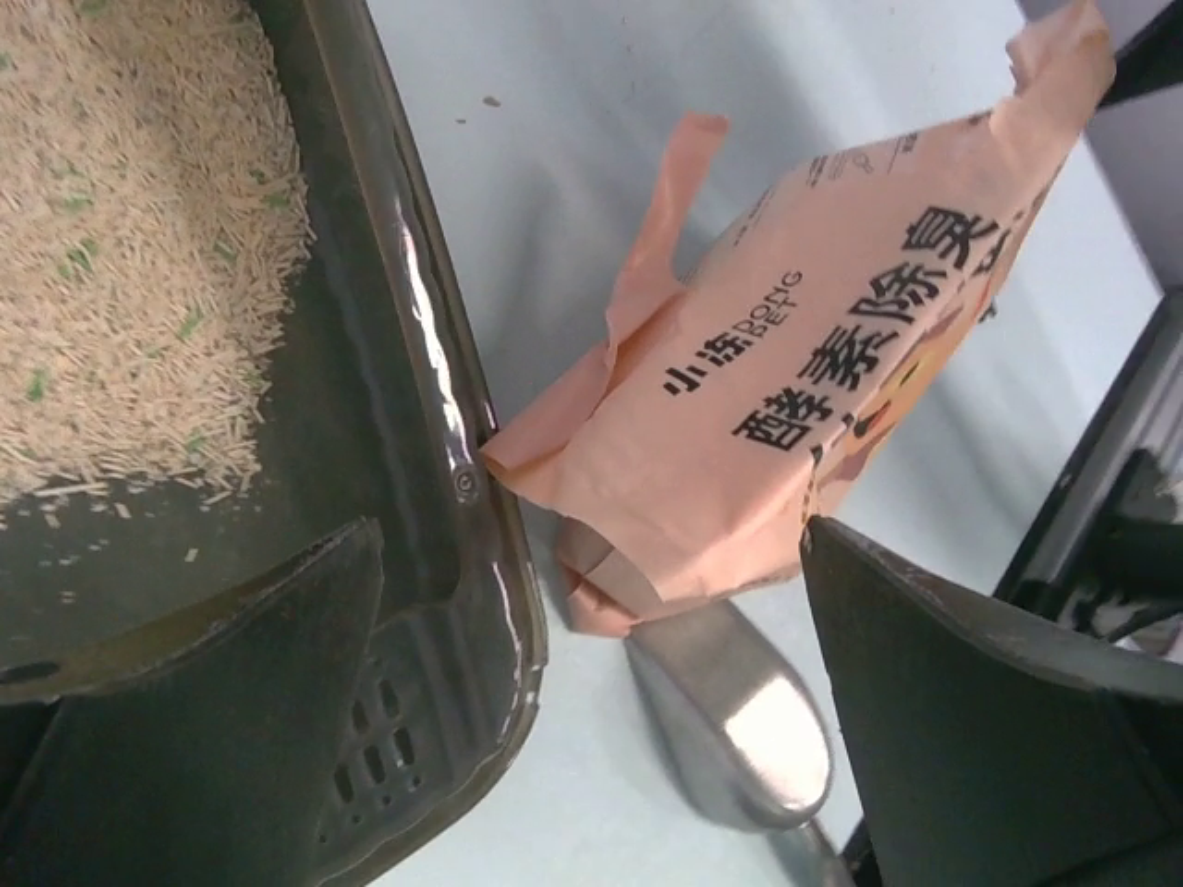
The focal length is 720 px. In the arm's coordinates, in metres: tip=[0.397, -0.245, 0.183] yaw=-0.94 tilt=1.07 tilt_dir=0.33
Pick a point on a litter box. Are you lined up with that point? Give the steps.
Litter box: at (376, 407)
Going straight down, the gripper lands at: (456, 533)
Gap right in the image ≈ -0.013 m
Gap up in the image ≈ 0.050 m
Image right, in the arm's axes = (cos(yaw), sin(yaw)) = (cos(-0.94), sin(-0.94)) = (0.590, -0.808)
Image up, in the arm's axes = (-sin(yaw), cos(yaw)) = (0.808, 0.590)
Move = gap right · image right + gap up · image up = -0.013 · (0.590, -0.808) + 0.050 · (0.808, 0.590) = (0.033, 0.040) m
New position = tip + move = (0.397, -0.245) + (0.033, 0.040) = (0.430, -0.205) m
Length of the move = √(0.033² + 0.040²) = 0.052 m
Lined up (within 0.02 m)? 0.052 ≥ 0.02, so no
